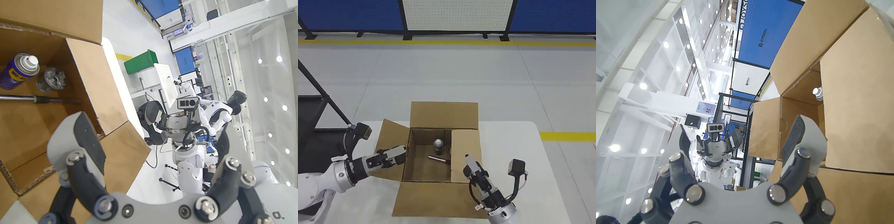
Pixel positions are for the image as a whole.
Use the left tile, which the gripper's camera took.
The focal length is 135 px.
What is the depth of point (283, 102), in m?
4.82
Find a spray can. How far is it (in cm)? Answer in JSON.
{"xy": [16, 71], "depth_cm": 23.0}
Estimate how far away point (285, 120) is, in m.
4.99
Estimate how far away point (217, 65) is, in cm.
589.5
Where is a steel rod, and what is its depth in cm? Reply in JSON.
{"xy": [28, 99], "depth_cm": 30.1}
